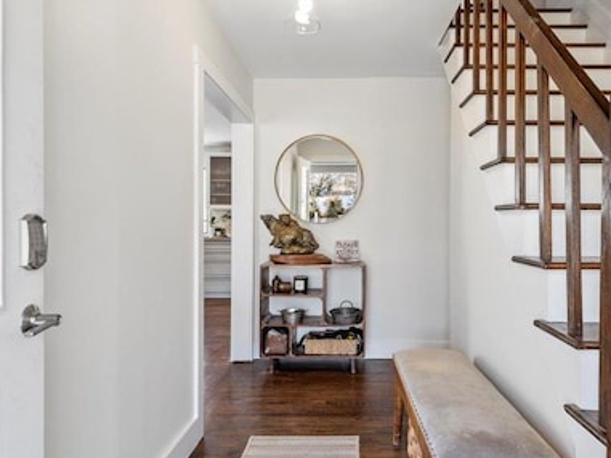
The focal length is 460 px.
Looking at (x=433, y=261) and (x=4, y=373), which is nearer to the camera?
(x=4, y=373)

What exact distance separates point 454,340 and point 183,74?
227 centimetres

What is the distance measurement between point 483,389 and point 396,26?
2074 mm

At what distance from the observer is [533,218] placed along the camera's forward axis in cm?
167

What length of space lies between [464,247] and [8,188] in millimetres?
2362

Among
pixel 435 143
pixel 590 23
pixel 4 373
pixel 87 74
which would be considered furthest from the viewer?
pixel 435 143

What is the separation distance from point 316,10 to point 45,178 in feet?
6.03

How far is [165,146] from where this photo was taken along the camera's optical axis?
1996 millimetres

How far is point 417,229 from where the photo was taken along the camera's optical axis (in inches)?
146

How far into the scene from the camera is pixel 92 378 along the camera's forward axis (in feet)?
4.69

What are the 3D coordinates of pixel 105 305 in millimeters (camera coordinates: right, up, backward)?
(-616, -237, -1500)

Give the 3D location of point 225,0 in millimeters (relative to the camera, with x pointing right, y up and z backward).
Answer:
(-403, 1185, -2419)

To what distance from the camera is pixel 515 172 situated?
5.71 ft

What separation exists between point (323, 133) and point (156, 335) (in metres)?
2.34

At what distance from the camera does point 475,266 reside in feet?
7.81

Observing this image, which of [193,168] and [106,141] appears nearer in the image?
[106,141]

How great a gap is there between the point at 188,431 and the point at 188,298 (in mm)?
620

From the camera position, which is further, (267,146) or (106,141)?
(267,146)

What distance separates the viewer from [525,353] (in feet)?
5.22

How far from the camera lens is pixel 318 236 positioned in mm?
3804

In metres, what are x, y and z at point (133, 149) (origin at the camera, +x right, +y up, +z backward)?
(-0.60, 0.28, -1.70)

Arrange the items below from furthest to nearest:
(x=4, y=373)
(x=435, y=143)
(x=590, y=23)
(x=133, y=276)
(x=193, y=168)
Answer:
(x=435, y=143) → (x=590, y=23) → (x=193, y=168) → (x=133, y=276) → (x=4, y=373)

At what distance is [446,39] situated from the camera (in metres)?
2.80
